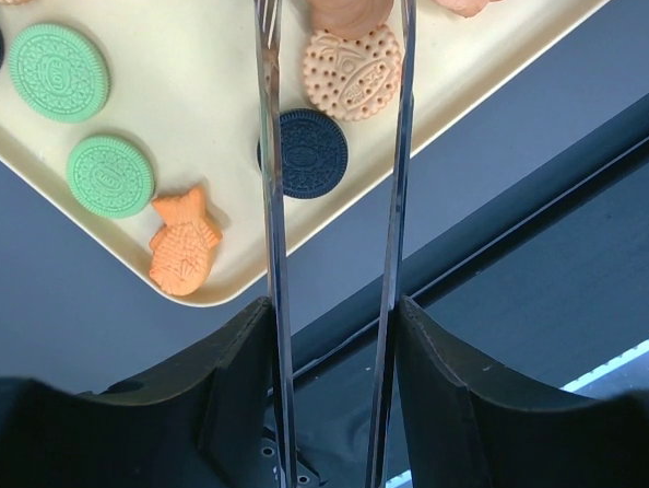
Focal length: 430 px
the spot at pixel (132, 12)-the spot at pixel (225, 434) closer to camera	the spot at pixel (225, 434)
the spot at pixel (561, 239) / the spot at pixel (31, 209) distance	31.1 centimetres
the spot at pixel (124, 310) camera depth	27.2 centimetres
